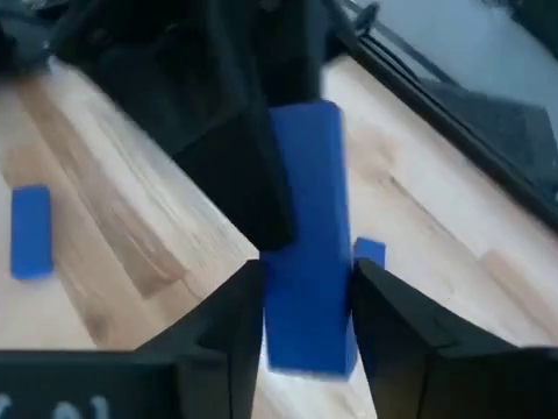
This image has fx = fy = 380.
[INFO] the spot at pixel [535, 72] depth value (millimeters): 1879
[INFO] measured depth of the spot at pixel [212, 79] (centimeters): 9.6
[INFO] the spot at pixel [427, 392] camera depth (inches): 2.5
